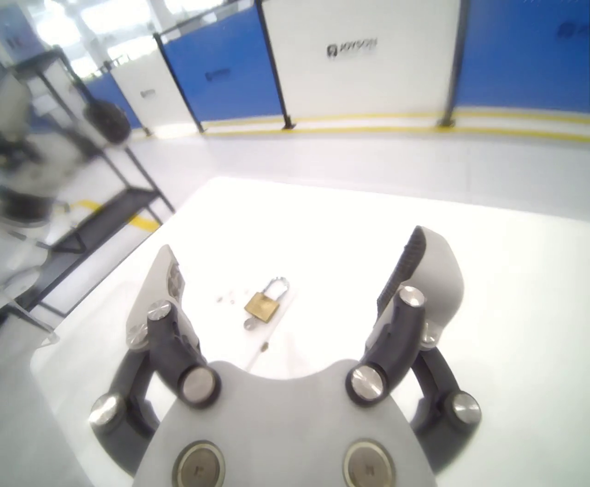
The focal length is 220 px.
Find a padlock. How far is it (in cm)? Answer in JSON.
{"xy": [261, 306], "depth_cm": 33.4}
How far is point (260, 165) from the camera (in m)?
2.04
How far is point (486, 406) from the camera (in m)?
0.20
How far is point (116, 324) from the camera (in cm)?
38.8
